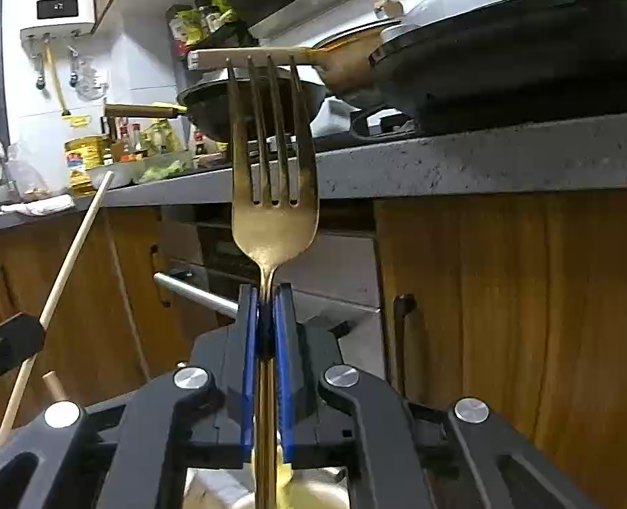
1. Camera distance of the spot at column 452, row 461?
6.9 cm
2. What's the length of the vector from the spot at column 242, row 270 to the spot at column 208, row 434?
54.3 cm
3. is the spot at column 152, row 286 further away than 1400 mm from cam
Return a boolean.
False
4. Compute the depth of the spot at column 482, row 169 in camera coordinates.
26.5 cm
